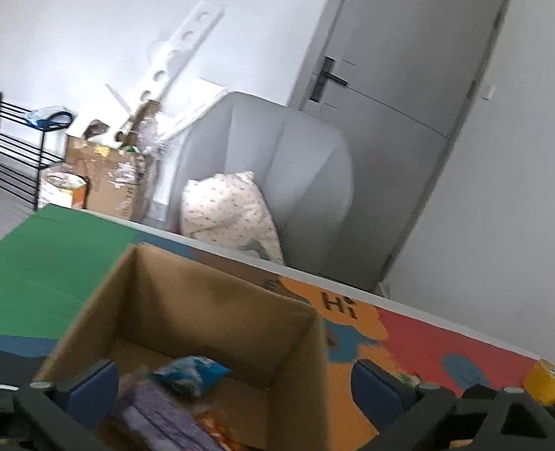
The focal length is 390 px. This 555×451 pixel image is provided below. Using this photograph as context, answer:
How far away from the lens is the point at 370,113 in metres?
1.894

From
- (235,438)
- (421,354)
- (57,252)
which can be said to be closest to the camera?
(235,438)

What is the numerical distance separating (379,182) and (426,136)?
1.195ft

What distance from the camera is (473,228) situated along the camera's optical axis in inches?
60.58

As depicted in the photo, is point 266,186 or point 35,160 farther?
point 35,160

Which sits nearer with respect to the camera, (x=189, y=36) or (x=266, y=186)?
(x=266, y=186)

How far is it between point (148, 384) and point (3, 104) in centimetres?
230.4

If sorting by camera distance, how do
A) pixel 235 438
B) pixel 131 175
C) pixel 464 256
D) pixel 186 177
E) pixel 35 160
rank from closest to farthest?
pixel 235 438 → pixel 186 177 → pixel 464 256 → pixel 131 175 → pixel 35 160

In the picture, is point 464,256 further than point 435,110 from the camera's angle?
No

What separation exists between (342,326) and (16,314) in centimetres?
38.5

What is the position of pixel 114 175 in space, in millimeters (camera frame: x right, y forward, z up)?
(-744, 1682, 244)

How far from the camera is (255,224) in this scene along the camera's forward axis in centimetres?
102.2

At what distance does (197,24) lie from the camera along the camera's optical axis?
1.676 metres

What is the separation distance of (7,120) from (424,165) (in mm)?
2376

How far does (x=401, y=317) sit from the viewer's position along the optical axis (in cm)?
57.9

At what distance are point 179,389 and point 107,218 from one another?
0.325 m

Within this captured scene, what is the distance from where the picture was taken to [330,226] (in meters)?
1.039

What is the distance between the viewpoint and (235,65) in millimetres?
1796

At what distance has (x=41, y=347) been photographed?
0.907 feet

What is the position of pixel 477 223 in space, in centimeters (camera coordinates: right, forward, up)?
(86.5, 152.1, 3.0)

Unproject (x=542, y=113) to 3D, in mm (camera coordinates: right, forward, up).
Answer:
(1061, 1240, 475)

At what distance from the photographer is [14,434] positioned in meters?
0.069

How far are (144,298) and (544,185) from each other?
139.6 centimetres
